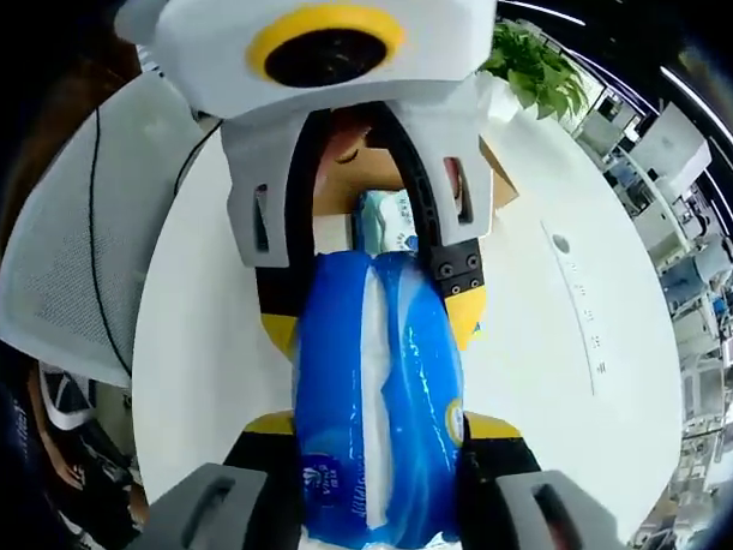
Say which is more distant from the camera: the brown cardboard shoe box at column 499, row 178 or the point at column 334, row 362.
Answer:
The brown cardboard shoe box at column 499, row 178, it's more distant.
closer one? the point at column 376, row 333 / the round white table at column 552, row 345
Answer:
That would be the point at column 376, row 333.
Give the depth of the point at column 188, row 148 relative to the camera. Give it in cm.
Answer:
It's roughly 31.5 centimeters from the lens.
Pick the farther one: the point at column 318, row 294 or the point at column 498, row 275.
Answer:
The point at column 498, row 275 lies farther out.
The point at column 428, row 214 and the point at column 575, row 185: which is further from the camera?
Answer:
The point at column 575, row 185 is the more distant one.
